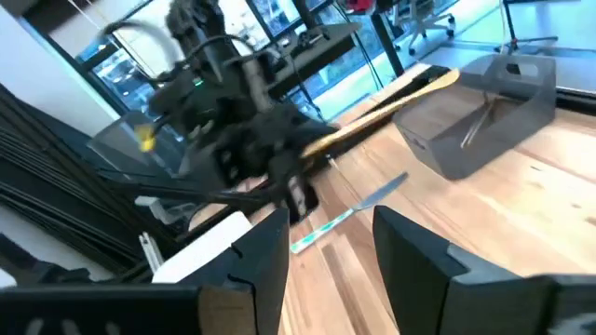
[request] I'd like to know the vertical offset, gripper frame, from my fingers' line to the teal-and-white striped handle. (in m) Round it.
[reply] 0.23 metres down
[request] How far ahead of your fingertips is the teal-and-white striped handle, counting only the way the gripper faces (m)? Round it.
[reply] 0.34 metres
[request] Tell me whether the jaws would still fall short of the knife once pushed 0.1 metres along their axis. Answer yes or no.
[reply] Yes
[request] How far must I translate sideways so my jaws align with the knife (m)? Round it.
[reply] 0.13 metres to the right
